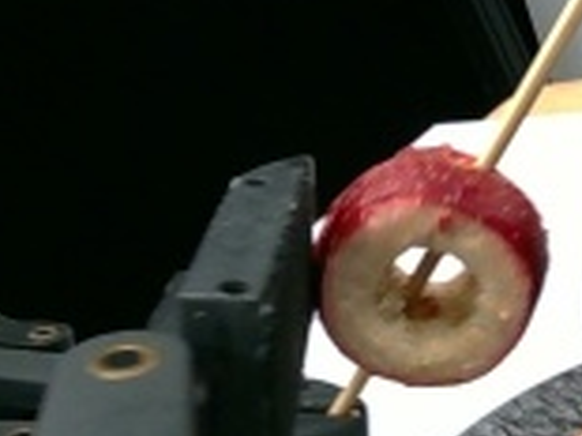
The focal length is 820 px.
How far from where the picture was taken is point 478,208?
0.09 meters

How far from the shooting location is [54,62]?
4.495 feet

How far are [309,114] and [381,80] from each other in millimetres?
186

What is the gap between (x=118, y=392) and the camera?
66 millimetres

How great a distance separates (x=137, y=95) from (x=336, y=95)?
409 millimetres

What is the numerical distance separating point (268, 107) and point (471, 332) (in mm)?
1499

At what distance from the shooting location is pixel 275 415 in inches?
2.94

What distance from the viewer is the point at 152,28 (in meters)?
1.45

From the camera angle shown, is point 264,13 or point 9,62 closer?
point 9,62

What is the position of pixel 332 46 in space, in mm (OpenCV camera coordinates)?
(88, -345, 1635)

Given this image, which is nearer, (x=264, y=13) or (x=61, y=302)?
(x=61, y=302)

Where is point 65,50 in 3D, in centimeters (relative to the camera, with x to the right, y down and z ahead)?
(-36.2, -27.5, 137.7)

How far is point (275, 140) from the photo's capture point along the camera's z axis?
5.216 ft

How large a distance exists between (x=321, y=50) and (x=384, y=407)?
1.33 m

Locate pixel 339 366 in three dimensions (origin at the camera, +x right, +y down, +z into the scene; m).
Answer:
(0.026, 0.074, 0.412)

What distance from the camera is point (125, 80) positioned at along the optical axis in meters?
1.43

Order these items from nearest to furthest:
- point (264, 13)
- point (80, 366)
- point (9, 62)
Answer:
point (80, 366) → point (9, 62) → point (264, 13)

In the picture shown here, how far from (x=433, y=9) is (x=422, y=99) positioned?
193 millimetres

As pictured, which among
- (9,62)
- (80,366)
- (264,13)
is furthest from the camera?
(264,13)

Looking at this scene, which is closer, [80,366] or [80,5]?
[80,366]

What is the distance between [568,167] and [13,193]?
107.4 centimetres

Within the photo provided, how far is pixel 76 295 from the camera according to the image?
1.41m

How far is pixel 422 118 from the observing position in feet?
5.69
